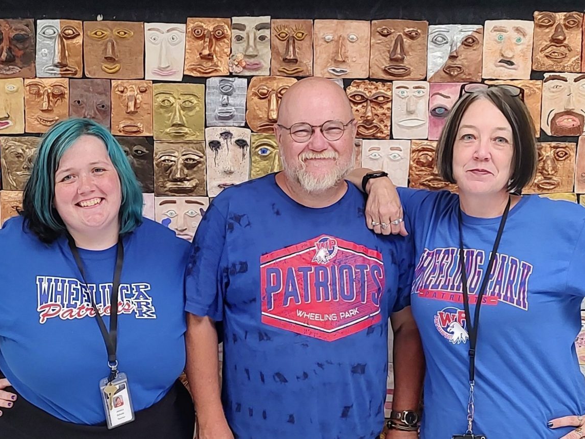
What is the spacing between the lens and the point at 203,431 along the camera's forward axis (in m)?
1.37

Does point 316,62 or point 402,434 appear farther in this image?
point 316,62

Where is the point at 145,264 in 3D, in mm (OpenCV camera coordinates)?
(-388, 119, 1363)

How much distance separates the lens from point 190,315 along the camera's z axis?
1379 millimetres

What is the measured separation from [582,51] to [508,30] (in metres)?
0.27

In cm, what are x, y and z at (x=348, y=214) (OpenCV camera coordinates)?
(15, -1, 141)

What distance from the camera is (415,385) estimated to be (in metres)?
1.51

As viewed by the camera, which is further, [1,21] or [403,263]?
[1,21]

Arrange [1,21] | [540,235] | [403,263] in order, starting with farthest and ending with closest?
[1,21], [403,263], [540,235]

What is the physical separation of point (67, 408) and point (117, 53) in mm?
1184

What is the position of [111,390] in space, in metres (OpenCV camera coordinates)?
(-0.44, 0.41, 1.25)

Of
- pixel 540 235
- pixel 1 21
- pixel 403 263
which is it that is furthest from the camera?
pixel 1 21

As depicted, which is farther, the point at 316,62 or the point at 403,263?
the point at 316,62

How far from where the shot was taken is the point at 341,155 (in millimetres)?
1346

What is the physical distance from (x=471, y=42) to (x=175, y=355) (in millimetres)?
1419

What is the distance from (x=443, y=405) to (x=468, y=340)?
18 cm

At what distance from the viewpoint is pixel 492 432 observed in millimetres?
1221

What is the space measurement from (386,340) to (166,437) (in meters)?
0.65

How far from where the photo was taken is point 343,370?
1320mm

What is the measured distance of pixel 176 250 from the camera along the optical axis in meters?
1.43

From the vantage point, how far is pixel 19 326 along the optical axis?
1.25 metres

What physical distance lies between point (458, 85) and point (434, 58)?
126mm

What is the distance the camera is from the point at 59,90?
1.83m
